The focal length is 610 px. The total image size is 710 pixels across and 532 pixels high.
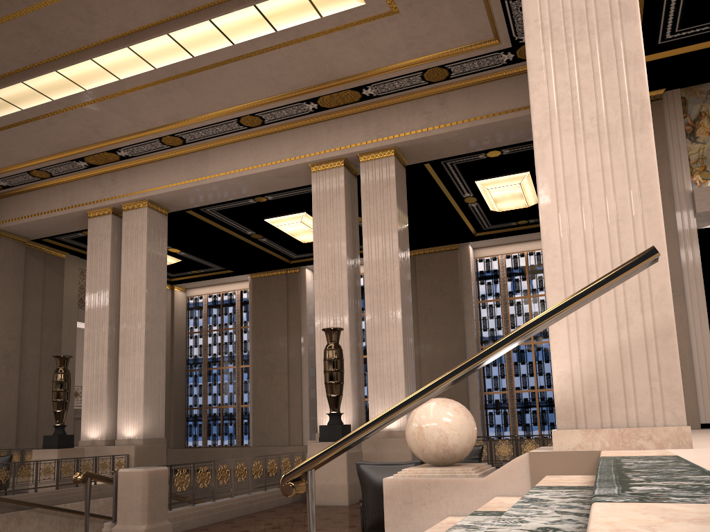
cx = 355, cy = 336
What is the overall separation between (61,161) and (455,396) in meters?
11.5

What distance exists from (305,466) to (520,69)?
9.36 metres

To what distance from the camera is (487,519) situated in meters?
2.82

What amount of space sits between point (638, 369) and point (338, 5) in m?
7.66

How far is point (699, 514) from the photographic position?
1.09 metres

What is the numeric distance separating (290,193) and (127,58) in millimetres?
4673

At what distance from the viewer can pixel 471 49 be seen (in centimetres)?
1004

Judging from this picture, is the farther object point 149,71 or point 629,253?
point 149,71

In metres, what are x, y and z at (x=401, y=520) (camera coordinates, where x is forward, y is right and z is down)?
(3.95, 0.30, 1.19)

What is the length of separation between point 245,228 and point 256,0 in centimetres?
781

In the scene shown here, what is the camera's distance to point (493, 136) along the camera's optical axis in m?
11.2

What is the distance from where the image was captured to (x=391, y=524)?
3969mm

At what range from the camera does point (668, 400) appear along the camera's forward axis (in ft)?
11.4

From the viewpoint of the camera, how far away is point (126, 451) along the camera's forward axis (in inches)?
496

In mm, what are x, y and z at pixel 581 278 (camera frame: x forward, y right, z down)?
(3740, 1386, -351)

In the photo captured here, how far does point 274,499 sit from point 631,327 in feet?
22.6

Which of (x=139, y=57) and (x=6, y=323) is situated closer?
(x=139, y=57)

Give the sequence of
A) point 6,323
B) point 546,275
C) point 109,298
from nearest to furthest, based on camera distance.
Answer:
point 546,275 → point 109,298 → point 6,323

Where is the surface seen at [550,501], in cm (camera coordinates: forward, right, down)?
(243, 78, 66)

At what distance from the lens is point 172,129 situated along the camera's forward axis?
12316 millimetres

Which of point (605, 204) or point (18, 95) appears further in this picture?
point (18, 95)

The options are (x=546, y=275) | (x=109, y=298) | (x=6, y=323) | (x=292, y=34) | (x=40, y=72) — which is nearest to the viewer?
(x=546, y=275)

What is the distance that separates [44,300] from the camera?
54.1 feet
